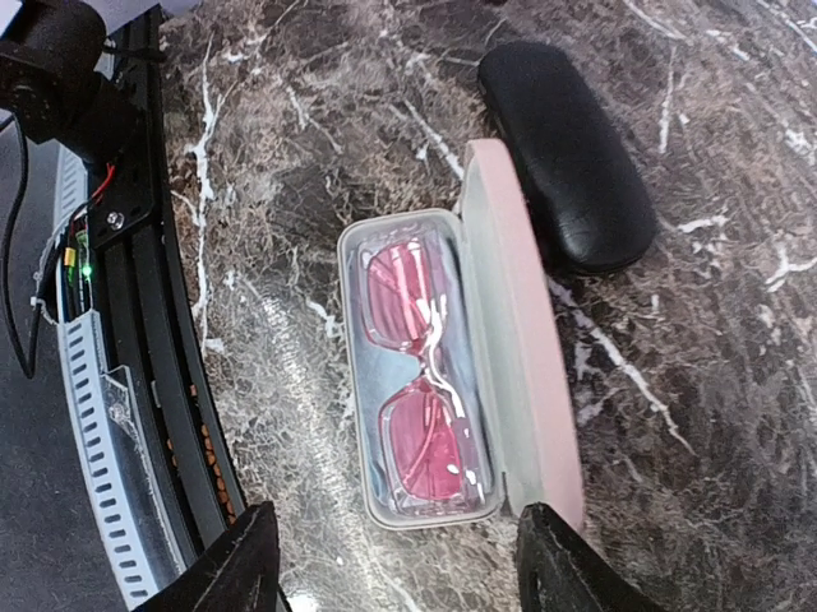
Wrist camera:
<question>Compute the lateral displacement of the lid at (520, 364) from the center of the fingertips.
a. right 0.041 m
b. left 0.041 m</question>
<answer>a. right 0.041 m</answer>
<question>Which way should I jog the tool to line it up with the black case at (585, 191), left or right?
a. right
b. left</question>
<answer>a. right</answer>
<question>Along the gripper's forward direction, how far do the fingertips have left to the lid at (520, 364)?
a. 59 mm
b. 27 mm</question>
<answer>a. 59 mm</answer>
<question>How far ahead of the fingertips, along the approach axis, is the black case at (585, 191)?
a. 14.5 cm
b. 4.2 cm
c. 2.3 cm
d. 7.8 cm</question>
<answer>a. 14.5 cm</answer>
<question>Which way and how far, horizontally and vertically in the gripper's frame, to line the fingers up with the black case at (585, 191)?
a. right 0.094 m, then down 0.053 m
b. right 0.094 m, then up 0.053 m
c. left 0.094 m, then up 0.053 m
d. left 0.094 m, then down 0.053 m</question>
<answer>b. right 0.094 m, then up 0.053 m</answer>
